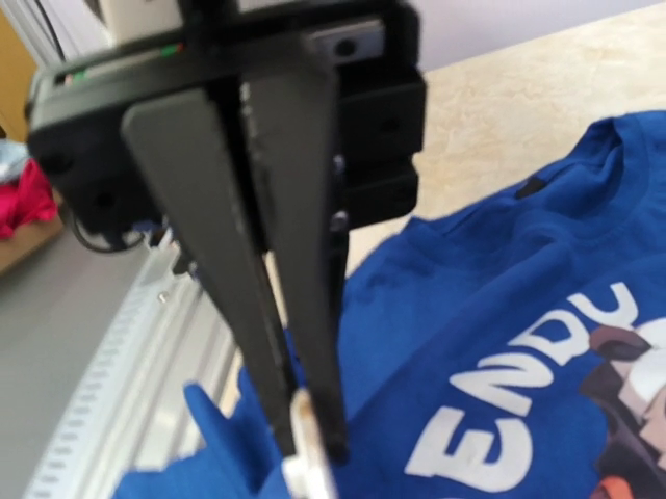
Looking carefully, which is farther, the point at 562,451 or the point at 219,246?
the point at 562,451

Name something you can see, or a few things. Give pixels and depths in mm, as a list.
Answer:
- brooch [302, 457]: 75 mm

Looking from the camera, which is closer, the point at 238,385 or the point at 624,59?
the point at 238,385

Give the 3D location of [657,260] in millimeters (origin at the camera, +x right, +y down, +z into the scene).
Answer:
(153, 5, 223)

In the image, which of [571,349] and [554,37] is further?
[554,37]

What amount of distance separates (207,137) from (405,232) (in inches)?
8.13

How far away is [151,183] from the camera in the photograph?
9.9 cm

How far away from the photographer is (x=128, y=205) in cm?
13.3

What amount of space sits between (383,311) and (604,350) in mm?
119

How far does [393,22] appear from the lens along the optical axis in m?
0.122

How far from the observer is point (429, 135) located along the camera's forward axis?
1.450 ft

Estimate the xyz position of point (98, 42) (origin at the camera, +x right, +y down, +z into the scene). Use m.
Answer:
(-0.299, -0.271, 0.633)

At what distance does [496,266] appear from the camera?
26.5 cm

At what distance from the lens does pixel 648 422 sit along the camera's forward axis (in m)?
0.169

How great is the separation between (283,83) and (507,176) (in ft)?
0.918

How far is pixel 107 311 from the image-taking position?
1.424 feet

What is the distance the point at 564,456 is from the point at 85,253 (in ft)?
1.743

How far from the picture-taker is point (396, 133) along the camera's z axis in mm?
140
